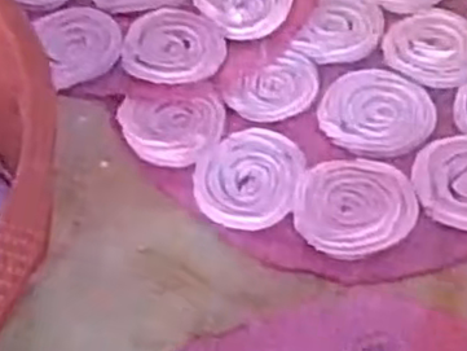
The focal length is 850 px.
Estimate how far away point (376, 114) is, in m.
0.593
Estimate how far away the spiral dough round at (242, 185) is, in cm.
55.6
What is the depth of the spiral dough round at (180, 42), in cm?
62.2
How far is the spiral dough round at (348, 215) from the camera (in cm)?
54.0
